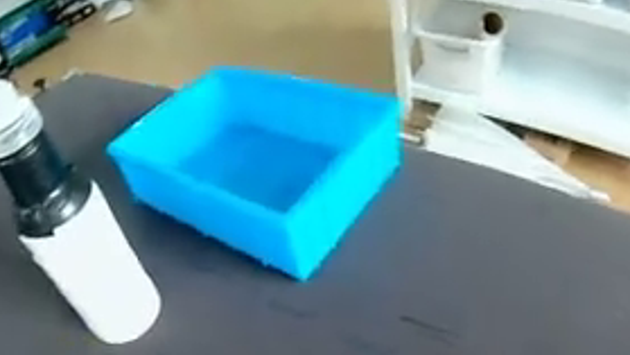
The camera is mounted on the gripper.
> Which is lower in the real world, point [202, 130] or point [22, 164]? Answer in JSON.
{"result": "point [202, 130]"}
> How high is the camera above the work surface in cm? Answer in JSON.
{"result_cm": 28.7}
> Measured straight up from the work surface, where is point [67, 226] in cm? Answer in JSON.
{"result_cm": 12.0}
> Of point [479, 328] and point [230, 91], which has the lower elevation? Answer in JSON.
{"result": "point [479, 328]"}
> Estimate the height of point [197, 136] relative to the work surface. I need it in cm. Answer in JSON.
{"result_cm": 1.8}
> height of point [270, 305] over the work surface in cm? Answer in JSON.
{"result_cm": 0.0}
